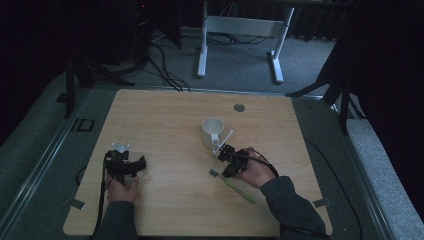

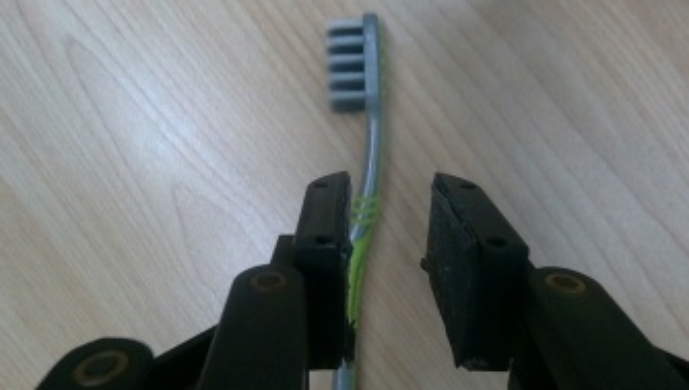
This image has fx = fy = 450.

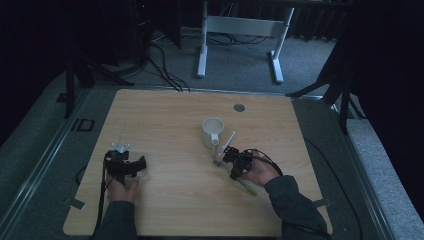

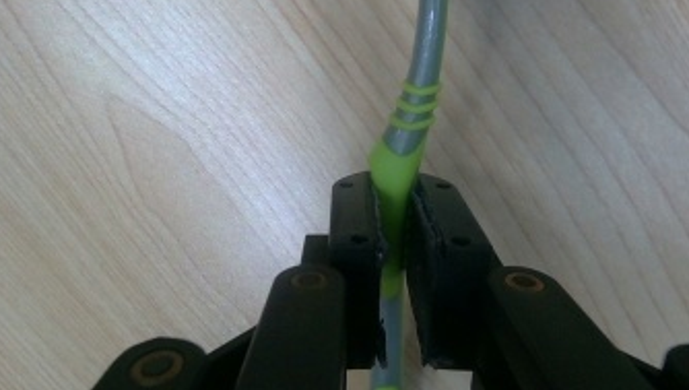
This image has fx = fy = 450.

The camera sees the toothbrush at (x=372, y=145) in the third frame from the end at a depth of 142 millimeters.
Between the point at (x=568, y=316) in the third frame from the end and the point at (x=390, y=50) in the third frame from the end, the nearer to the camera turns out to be the point at (x=568, y=316) in the third frame from the end.
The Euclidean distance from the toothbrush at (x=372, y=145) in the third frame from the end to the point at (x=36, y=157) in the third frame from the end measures 114 millimeters.
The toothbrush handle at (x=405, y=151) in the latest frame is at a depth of 94 millimeters.
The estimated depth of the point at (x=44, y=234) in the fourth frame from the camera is 139 millimeters.
